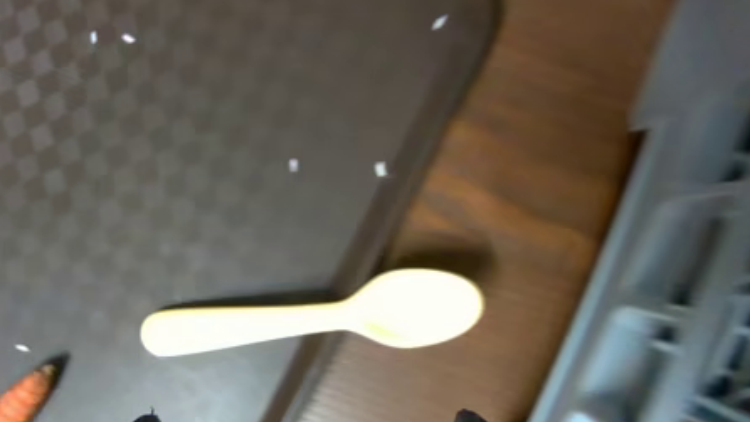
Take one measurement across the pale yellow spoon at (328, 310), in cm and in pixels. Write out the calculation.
Physical span ~ 16.3 cm
Edges: (148, 317), (484, 305)
Span in pixels = sqrt((484 - 148)**2 + (317 - 305)**2) = 336 px
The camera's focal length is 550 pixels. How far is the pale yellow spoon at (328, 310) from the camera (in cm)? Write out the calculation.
Depth = focal length * physical span / span in pixels = 550 * 16.3 / 336 = 26.7 cm
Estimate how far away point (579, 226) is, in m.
0.245
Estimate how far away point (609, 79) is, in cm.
24.2
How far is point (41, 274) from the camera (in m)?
0.289
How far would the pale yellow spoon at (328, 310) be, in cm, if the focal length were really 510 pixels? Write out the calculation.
Depth = focal length * physical span / span in pixels = 510 * 16.3 / 336 = 24.7 cm
